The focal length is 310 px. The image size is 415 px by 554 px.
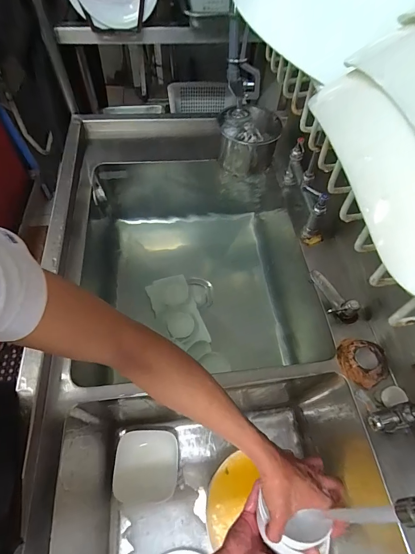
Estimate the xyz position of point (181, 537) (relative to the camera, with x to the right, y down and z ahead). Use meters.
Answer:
(-0.061, 0.615, 0.722)

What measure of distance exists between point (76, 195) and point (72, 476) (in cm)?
86.2

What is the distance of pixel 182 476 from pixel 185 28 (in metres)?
1.206

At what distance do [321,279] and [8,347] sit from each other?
0.595 m

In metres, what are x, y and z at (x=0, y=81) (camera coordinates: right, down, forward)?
(-1.048, -0.985, 1.543)

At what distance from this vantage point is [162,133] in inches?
39.54

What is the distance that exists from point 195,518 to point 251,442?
0.530 m

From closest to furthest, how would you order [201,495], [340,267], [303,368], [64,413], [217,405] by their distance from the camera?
1. [217,405]
2. [64,413]
3. [303,368]
4. [340,267]
5. [201,495]

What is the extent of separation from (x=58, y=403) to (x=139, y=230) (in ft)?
1.890

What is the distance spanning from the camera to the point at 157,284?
87.4 cm

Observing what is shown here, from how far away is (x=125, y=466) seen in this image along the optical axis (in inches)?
30.06

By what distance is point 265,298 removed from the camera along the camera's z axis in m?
1.107

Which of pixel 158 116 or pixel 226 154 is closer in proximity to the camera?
pixel 226 154

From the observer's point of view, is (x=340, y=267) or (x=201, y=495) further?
(x=201, y=495)

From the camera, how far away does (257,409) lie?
33.22 inches

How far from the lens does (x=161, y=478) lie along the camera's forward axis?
74.2cm

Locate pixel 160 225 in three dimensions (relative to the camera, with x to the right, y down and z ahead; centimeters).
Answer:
(-15.1, -16.5, 97.9)

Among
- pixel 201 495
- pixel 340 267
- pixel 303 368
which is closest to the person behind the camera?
pixel 303 368

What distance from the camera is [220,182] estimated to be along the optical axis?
0.886 m

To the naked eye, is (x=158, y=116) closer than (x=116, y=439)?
No

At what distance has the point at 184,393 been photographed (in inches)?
15.10

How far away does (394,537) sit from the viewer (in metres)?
0.670

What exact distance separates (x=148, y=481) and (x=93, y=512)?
130 mm
